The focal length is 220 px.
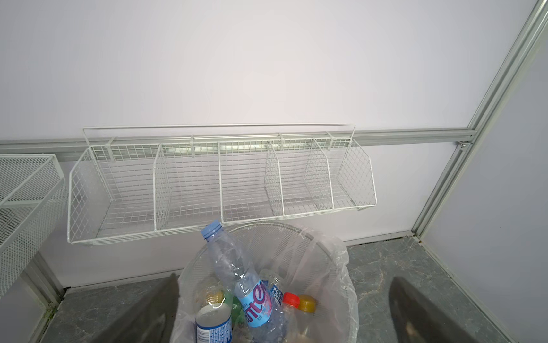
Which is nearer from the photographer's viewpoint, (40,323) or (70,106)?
(70,106)

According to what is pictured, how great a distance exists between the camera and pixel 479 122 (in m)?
0.63

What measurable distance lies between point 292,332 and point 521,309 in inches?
27.54

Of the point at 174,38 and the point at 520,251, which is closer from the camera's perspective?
the point at 174,38

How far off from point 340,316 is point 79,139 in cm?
54.9

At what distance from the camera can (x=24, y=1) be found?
1.031 feet

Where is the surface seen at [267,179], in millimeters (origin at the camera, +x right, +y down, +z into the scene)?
(-18, 20, 576)

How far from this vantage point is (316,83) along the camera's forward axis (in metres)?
0.47

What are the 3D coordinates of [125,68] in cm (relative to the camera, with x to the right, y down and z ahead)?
(-25.9, -16.8, 38.0)

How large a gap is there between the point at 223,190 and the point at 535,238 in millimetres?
821

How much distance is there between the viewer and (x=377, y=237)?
0.82 metres

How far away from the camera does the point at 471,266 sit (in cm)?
70.9

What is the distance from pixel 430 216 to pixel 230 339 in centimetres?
81.5

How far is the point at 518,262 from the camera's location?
1.947ft

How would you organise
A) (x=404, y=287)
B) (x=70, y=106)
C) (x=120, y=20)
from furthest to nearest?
(x=70, y=106)
(x=120, y=20)
(x=404, y=287)

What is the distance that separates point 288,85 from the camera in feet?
1.51

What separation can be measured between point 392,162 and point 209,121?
546mm

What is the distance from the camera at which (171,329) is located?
3.68 inches

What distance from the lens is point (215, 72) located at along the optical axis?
16.33 inches

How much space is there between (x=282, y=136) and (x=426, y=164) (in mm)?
517

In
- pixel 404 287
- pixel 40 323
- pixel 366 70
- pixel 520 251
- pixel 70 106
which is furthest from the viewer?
pixel 520 251

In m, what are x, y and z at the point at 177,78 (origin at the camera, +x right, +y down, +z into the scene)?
(-0.180, -0.162, 0.405)

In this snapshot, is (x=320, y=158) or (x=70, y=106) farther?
(x=320, y=158)
